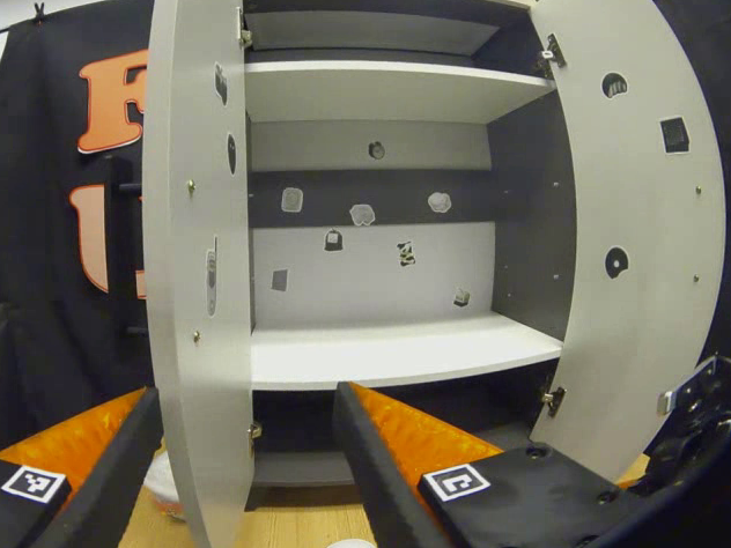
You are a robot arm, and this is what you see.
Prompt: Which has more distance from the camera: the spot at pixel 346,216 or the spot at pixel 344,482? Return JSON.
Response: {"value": "spot at pixel 346,216"}

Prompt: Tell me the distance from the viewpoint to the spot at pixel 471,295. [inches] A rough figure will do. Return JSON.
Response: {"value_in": 31}

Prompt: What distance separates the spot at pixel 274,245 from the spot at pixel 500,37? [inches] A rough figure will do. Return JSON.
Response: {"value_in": 26}

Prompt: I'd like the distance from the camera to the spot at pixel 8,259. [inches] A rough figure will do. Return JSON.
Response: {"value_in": 24}

